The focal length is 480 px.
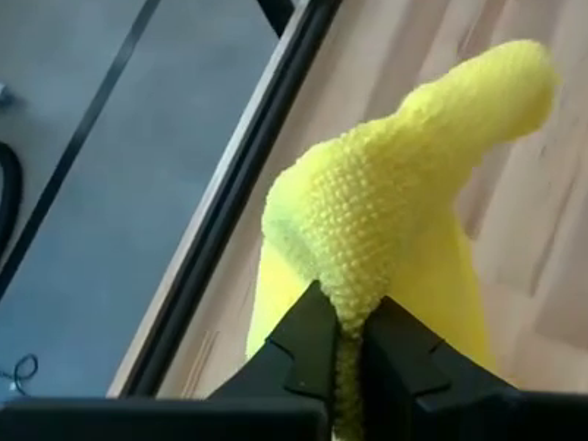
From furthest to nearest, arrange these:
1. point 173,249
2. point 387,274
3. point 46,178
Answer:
point 46,178
point 173,249
point 387,274

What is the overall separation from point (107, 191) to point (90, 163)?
0.158 metres

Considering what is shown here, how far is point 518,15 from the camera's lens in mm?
369

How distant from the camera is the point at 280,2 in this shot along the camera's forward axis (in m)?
0.457

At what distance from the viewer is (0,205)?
1.768 metres

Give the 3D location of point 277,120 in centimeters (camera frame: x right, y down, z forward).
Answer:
(-1.4, -8.7, 41.5)

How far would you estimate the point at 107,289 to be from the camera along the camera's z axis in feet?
4.965

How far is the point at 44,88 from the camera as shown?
1.943 m

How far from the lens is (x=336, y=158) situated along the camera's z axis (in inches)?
3.90

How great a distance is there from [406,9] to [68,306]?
149.2cm

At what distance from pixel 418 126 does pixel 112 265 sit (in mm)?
1571

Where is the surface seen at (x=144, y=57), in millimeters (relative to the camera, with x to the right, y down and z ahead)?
(-560, -610, 1785)

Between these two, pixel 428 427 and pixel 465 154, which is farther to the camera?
pixel 465 154

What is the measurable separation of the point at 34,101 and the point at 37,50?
272mm

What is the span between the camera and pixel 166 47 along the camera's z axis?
175.9cm

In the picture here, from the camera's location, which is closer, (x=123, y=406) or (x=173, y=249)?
(x=123, y=406)

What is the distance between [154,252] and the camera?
58.75 inches

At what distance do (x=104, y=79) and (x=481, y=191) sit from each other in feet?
5.889

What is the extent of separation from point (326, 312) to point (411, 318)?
0.015m

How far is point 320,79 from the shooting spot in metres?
0.418

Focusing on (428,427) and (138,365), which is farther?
(138,365)

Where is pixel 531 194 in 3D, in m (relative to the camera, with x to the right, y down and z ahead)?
(0.164, -0.018, 0.325)

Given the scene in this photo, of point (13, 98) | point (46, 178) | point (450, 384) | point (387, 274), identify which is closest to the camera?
point (450, 384)
